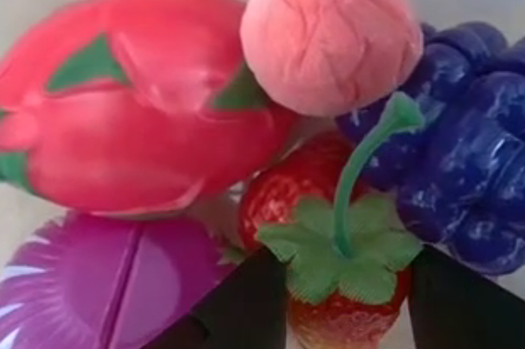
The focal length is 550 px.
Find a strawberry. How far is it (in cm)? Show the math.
Pixel: (344, 248)
Endpoints: (311, 141), (401, 302)
Span in the image = √((401 − 311)² + (302 − 141)²) = 184 px
True span ≈ 3.6 cm
Depth = focal length × true span / span in the image = 550 × 3.6 / 184 = 10.8 cm
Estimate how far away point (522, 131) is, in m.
0.093
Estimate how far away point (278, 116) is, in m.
0.106
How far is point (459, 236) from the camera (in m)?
0.100
